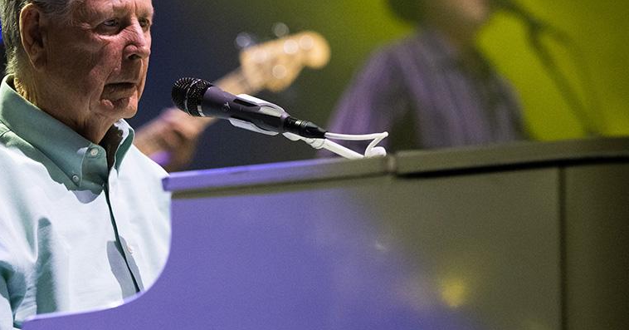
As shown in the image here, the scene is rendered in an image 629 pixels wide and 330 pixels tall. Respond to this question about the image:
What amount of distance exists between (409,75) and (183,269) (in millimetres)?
7050

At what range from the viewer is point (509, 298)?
2.04 m

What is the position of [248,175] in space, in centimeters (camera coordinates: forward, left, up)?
(233, 7, -1)

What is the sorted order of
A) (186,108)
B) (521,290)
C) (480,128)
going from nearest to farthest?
1. (521,290)
2. (186,108)
3. (480,128)

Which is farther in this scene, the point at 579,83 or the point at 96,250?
the point at 579,83

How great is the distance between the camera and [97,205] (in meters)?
3.39

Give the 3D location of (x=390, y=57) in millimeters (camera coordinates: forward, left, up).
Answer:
(9551, -334, 471)

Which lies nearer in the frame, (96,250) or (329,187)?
(329,187)

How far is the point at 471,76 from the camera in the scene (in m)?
9.42

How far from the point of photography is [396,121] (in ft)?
30.7

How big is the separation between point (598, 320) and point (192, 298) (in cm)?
55

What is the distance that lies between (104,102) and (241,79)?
5.52 m

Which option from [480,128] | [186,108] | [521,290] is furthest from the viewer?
[480,128]

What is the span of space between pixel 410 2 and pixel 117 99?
627cm

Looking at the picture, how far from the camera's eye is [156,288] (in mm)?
2417

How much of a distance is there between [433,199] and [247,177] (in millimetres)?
275

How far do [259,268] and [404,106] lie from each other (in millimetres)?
7087

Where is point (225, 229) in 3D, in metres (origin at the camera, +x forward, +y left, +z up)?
(2.35, 0.10, -0.07)

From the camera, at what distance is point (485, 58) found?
9473 mm

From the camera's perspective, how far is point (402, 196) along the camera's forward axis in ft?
7.12

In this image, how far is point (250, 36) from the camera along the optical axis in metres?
9.42

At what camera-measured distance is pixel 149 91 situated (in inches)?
374

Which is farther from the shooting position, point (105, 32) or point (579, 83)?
point (579, 83)
